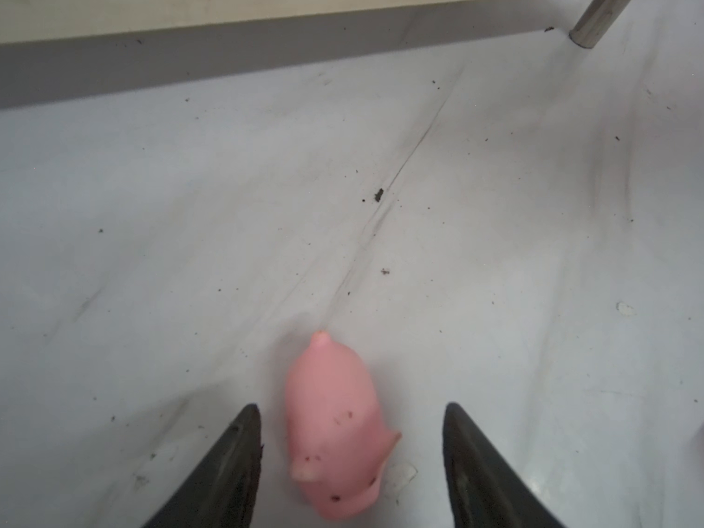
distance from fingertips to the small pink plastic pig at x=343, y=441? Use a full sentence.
The distance from the fingertips to the small pink plastic pig at x=343, y=441 is 5 millimeters.
